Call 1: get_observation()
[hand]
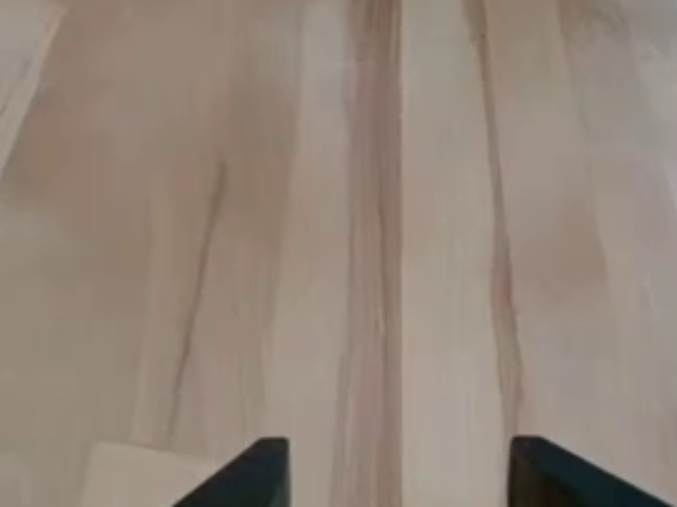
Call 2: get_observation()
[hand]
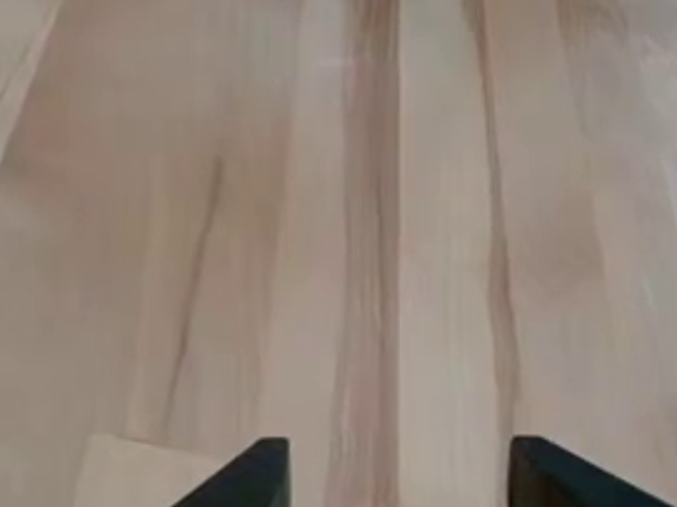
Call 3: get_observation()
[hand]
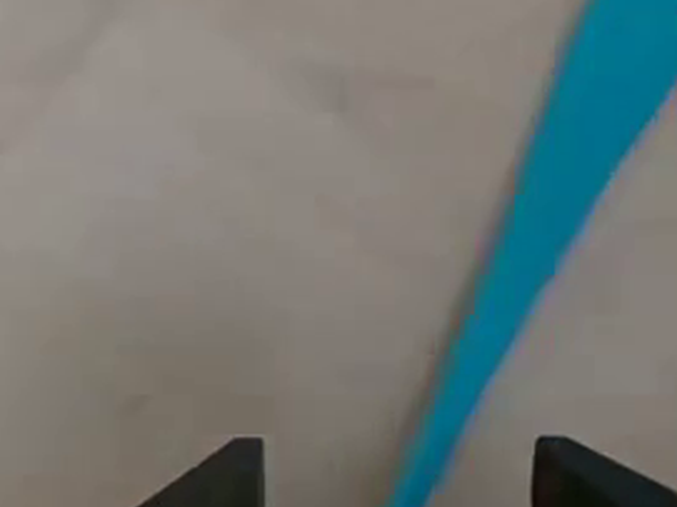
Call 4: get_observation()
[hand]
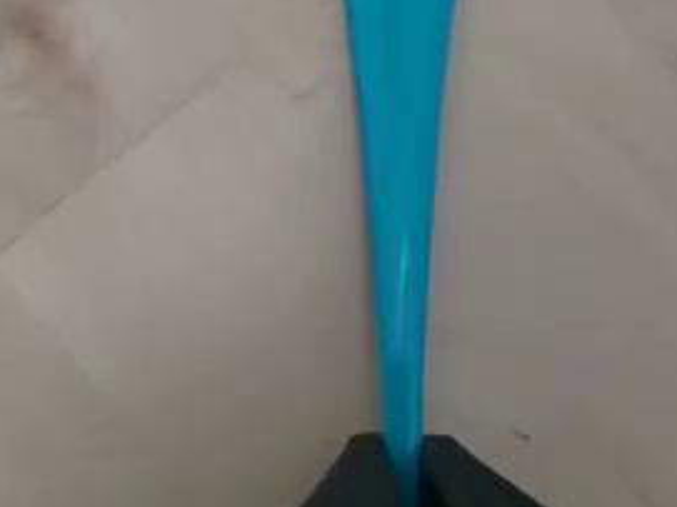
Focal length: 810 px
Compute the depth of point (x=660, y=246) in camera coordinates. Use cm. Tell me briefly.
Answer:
Approximately 11.8 cm.
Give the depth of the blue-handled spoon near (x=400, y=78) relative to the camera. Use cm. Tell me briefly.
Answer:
Around 11.5 cm.
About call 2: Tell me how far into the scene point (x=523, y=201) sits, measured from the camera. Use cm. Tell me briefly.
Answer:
Looks like 34.6 cm.
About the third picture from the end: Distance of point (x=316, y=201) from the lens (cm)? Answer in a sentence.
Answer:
It's 30.1 cm away.
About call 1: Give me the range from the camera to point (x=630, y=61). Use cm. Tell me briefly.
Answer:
45.2 cm from the camera.
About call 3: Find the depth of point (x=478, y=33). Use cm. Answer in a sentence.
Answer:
It's roughly 13.7 cm from the lens.
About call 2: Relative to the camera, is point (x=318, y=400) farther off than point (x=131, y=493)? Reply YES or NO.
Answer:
YES
